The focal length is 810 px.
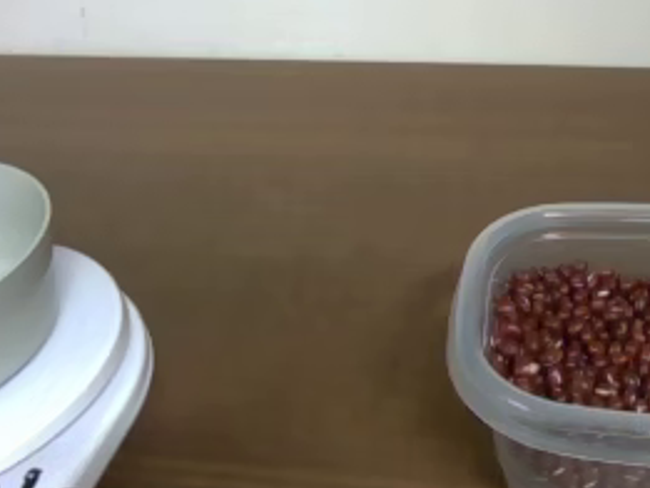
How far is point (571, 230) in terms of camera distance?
0.978 feet

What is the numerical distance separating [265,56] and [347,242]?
0.267 meters

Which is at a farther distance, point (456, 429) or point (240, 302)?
point (240, 302)

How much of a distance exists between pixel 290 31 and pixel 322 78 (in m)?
0.051

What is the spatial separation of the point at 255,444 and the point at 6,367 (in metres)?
0.091

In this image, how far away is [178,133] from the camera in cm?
55.8

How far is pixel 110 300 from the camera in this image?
0.353m

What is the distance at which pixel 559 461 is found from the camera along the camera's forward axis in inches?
9.35

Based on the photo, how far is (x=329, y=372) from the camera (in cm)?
35.6

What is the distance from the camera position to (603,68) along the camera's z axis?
58.5cm

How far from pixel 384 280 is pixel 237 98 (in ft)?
0.791

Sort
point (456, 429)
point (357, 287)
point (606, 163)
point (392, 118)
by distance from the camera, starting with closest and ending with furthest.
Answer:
1. point (456, 429)
2. point (357, 287)
3. point (606, 163)
4. point (392, 118)

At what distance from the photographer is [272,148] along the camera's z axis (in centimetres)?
52.9

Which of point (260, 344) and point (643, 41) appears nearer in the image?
point (260, 344)

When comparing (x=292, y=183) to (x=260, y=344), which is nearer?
(x=260, y=344)

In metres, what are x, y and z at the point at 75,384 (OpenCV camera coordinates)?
(-0.087, 0.051, 0.316)

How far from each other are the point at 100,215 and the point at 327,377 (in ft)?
0.634

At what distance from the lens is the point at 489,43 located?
0.599m

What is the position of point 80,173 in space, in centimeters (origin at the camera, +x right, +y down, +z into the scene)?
(-14.2, -4.3, 52.8)

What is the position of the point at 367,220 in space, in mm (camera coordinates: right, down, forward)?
(25, -13, 449)

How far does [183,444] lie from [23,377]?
0.062 m

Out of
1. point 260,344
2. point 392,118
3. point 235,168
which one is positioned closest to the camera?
point 260,344

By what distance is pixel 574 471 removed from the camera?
9.46 inches
